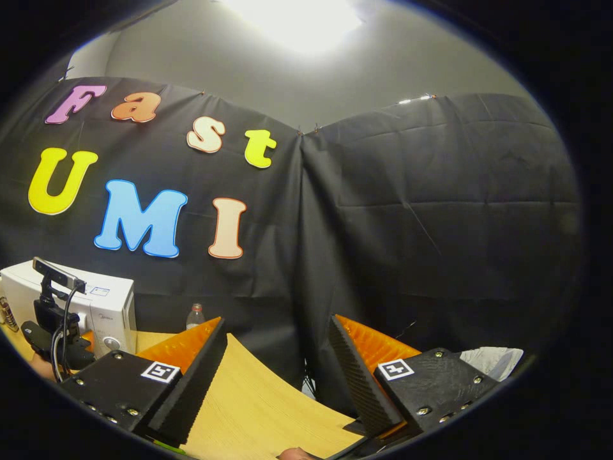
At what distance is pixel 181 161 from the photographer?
71.4cm

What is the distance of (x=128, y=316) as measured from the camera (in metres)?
0.316

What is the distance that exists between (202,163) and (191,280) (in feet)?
1.901

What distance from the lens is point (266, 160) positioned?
102.8 centimetres

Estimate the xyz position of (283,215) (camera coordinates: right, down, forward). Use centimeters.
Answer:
(-11.7, -8.3, 102.9)

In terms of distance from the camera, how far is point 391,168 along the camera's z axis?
82.8 cm

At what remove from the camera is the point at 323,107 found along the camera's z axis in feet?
5.163

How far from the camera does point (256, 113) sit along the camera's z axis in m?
1.038

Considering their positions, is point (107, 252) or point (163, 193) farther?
point (163, 193)

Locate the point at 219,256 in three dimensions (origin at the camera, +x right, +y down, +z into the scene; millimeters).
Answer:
(-362, 127, 799)

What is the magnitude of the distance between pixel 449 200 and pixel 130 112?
141.8cm

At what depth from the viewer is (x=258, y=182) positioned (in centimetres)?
99.7

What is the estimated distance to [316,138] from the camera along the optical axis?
1.143m

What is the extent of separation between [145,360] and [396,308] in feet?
2.760

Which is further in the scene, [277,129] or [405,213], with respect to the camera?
[277,129]

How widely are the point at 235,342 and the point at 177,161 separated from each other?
0.884 meters

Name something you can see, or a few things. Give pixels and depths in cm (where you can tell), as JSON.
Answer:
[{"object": "pale bag", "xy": [494, 361]}, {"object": "wooden table", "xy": [255, 409]}, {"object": "microwave", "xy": [111, 306], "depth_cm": 25.6}]

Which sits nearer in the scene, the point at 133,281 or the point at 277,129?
the point at 133,281
